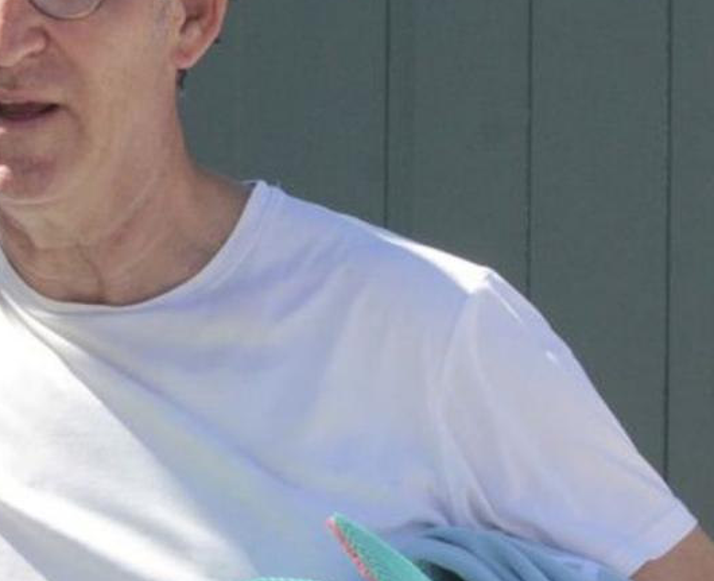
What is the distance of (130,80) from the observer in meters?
4.42

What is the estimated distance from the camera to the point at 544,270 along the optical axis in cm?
680

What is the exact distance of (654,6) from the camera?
272 inches

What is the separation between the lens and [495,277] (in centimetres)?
440

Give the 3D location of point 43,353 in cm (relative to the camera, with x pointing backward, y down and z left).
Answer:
(-436, 5, 24)

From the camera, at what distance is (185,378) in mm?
4289

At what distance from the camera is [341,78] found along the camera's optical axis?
21.8 ft

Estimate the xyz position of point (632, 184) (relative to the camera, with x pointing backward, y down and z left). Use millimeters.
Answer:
(-6880, -130, -337)

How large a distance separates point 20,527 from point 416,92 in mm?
2544

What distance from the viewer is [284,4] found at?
21.6 feet

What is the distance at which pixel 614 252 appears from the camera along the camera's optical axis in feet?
22.5

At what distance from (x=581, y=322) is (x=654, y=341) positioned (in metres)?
0.12

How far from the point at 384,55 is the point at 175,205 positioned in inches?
85.8

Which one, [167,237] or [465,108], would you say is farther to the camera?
[465,108]

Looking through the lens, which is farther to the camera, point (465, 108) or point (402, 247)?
point (465, 108)

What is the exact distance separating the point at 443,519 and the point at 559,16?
2650 mm

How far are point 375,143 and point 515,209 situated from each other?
22 centimetres

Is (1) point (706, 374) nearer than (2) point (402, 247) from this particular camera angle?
No

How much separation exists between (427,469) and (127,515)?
0.23m

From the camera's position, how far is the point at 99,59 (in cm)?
437

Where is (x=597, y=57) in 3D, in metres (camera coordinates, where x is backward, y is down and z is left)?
(-6.86, -0.28, -0.29)
